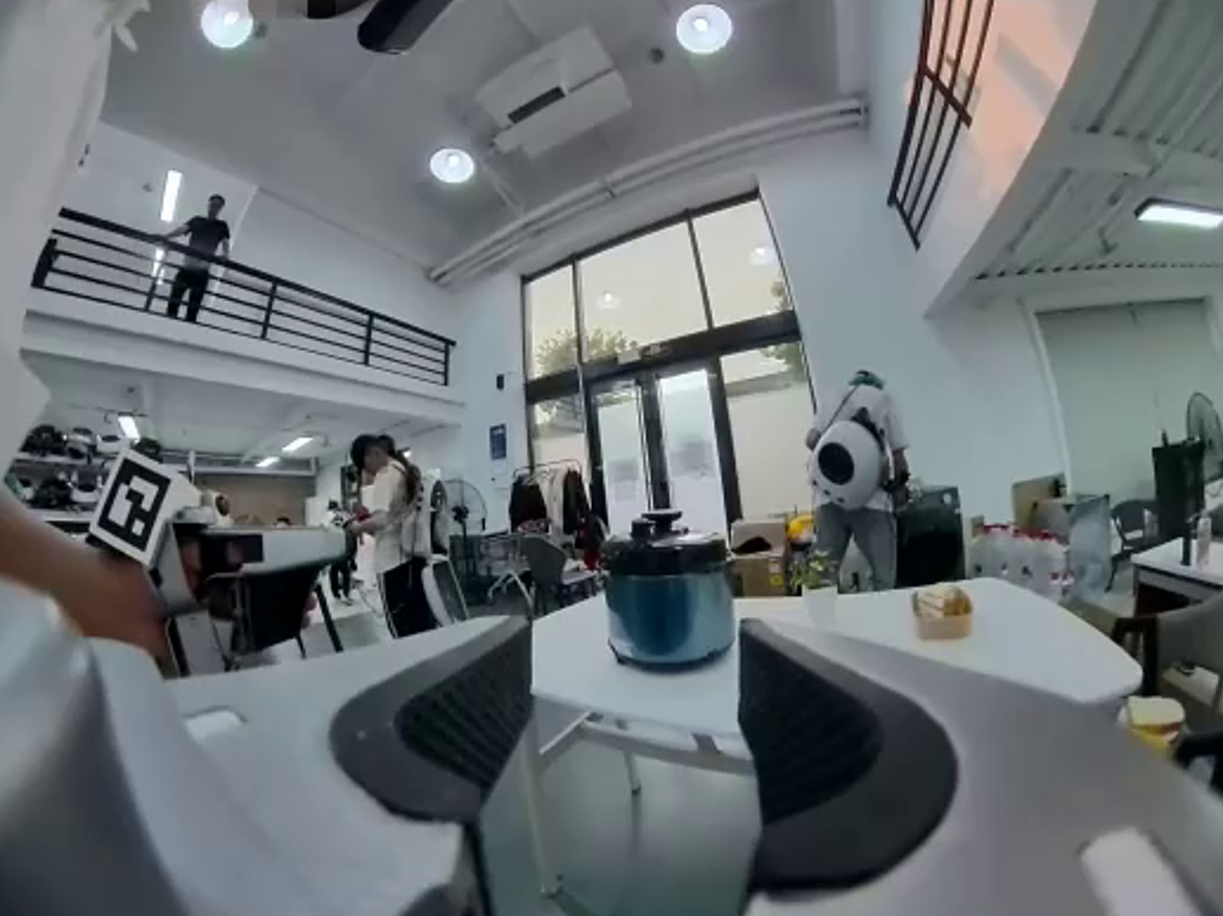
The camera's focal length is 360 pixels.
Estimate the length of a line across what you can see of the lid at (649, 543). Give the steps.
Real span ≈ 21.3 cm
Edges: (603, 545), (722, 541)
Span in pixels = √((722 - 603)² + (545 - 541)²) = 119 px
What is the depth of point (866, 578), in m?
2.69
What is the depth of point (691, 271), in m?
4.09
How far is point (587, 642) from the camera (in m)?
0.76
